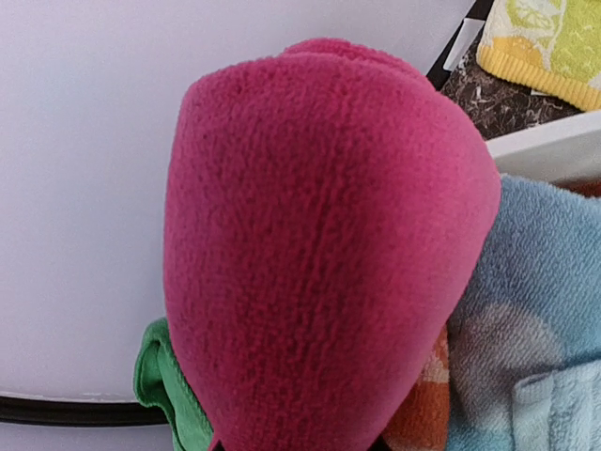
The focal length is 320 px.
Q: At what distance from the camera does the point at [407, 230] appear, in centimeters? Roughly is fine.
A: 5 centimeters
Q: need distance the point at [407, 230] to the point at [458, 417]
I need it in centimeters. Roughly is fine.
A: 6 centimeters
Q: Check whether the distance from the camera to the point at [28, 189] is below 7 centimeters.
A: no
